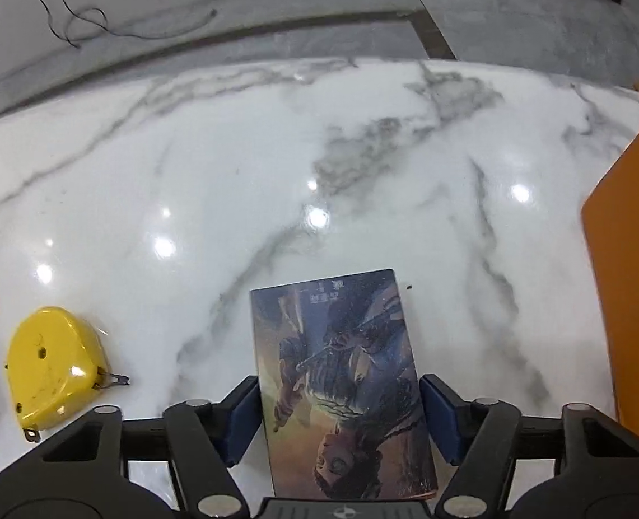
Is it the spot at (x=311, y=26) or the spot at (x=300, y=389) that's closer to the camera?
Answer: The spot at (x=300, y=389).
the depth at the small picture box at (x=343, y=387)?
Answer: Maybe 130mm.
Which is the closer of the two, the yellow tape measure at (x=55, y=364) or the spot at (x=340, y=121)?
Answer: The yellow tape measure at (x=55, y=364), I think.
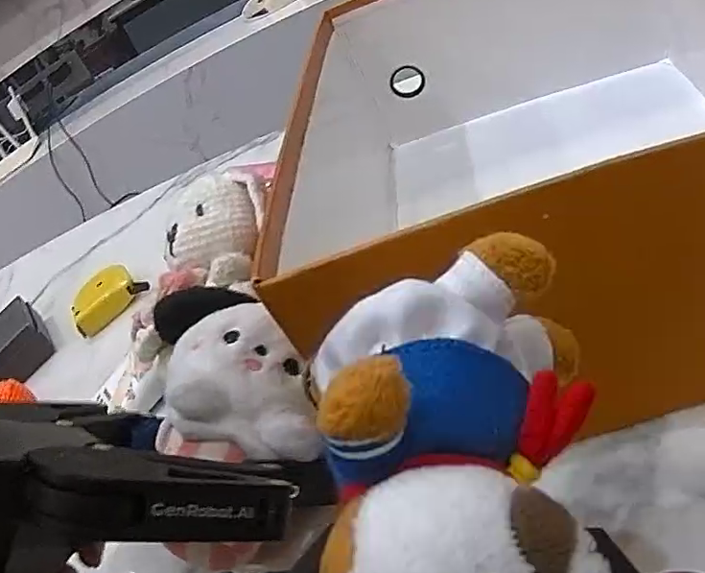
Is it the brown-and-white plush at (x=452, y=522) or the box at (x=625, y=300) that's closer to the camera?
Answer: The brown-and-white plush.
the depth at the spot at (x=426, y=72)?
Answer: Maybe 474mm.
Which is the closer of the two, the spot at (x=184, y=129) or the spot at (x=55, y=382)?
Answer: The spot at (x=55, y=382), I think.
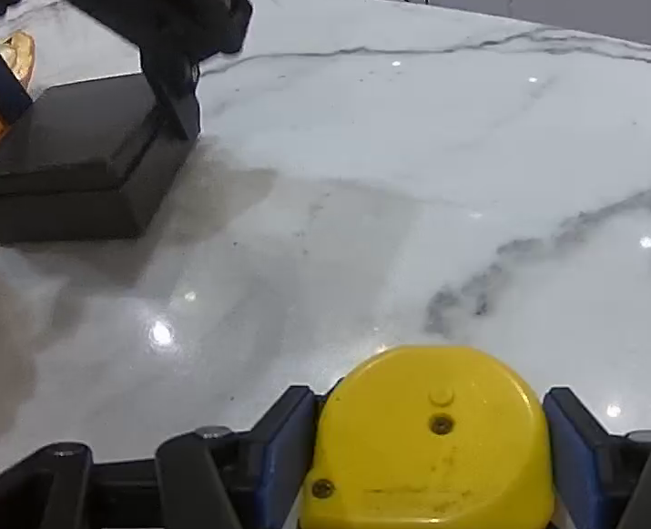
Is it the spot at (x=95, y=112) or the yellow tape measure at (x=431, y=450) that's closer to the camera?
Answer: The yellow tape measure at (x=431, y=450).
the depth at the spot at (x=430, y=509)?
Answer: Maybe 107mm.
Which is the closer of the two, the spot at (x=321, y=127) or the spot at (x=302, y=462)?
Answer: The spot at (x=302, y=462), I think.
